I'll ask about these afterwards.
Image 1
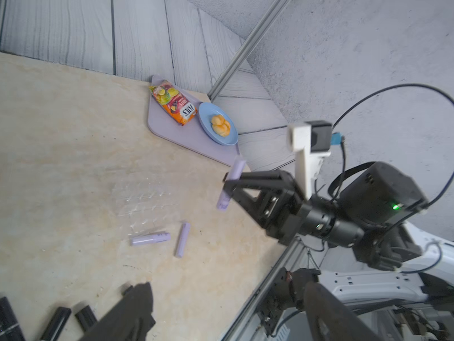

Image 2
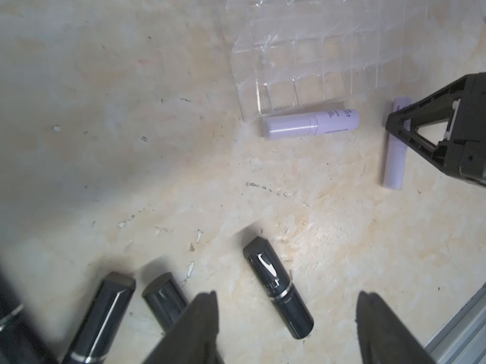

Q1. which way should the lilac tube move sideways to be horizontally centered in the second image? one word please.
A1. Left.

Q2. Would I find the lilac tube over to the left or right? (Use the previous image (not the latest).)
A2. Left.

